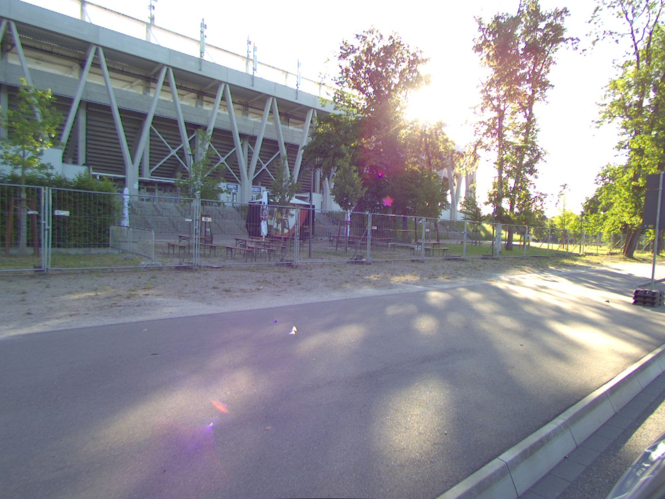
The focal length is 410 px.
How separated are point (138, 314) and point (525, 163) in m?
34.7

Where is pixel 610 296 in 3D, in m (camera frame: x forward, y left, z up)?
(10.32, -6.87, -1.12)

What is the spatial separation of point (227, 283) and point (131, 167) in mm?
46954

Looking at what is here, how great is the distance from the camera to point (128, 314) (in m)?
6.03

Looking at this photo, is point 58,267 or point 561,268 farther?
point 561,268

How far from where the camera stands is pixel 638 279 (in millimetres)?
15257

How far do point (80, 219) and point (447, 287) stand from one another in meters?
13.0

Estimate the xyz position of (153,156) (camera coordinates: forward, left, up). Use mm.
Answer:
(66904, 29235, 14565)

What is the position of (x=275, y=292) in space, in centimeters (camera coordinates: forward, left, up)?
(848, 118, -85)

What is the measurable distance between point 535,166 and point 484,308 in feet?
105

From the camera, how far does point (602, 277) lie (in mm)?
15185

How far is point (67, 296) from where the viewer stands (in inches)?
276

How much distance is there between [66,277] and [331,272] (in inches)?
270

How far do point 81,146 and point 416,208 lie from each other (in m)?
43.9

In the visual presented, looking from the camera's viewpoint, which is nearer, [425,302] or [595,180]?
[425,302]

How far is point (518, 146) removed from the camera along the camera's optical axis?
97.8 ft

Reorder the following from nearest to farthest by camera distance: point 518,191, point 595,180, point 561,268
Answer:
point 561,268, point 518,191, point 595,180

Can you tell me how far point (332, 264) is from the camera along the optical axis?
48.9 feet

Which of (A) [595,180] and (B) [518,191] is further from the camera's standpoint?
(A) [595,180]

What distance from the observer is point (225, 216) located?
5173 centimetres

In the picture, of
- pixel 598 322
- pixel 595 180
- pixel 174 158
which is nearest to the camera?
pixel 598 322

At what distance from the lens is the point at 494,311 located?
7530 millimetres

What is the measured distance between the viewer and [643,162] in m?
32.8
